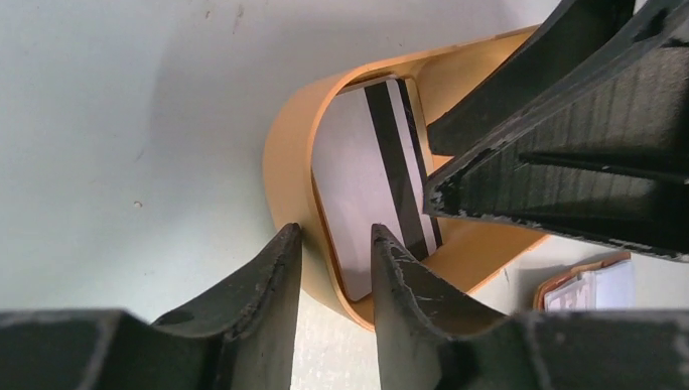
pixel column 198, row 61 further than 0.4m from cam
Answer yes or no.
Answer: no
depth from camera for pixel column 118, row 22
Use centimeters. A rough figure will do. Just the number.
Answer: 14
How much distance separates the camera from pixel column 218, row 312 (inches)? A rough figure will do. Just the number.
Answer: 3
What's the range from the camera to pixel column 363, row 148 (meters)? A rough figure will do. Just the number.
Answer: 0.18
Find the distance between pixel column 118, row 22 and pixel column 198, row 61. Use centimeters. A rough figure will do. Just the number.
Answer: 3
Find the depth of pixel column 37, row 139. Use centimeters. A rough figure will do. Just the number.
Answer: 13
